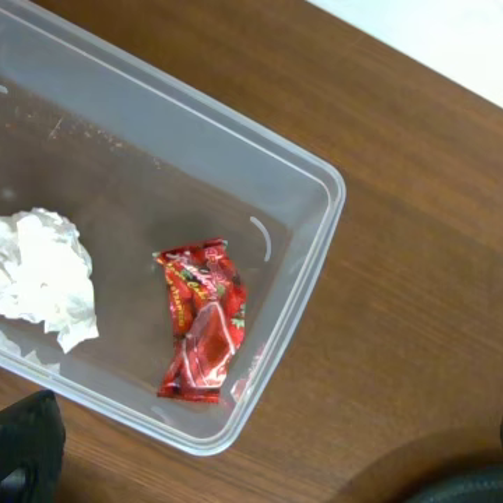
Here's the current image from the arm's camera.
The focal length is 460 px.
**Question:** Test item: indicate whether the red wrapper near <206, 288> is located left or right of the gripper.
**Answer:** In this image, the red wrapper near <206, 288> sits on the gripper's left.

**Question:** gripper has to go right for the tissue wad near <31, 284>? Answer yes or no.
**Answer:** no

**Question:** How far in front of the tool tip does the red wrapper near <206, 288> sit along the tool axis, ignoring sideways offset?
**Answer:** The fingertips would draw level with the red wrapper near <206, 288> after a forward move of 20.7 cm.

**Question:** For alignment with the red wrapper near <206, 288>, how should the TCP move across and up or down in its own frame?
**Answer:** Aligning the claw with the red wrapper near <206, 288> in gripper coordinates takes 5.7 cm left and 9.2 cm down.

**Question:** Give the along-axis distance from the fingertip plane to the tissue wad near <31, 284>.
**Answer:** Looking down the gripper's axis, the fingertips are behind the tissue wad near <31, 284> by 18.4 cm.

